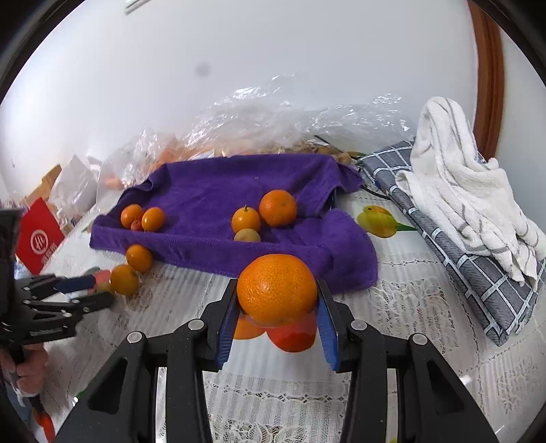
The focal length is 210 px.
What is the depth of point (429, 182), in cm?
19.6
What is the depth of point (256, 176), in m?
0.335
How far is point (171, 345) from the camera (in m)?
0.061
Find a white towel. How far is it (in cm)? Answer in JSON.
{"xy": [448, 156], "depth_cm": 17.7}
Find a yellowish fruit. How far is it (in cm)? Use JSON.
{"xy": [247, 234], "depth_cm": 19.8}
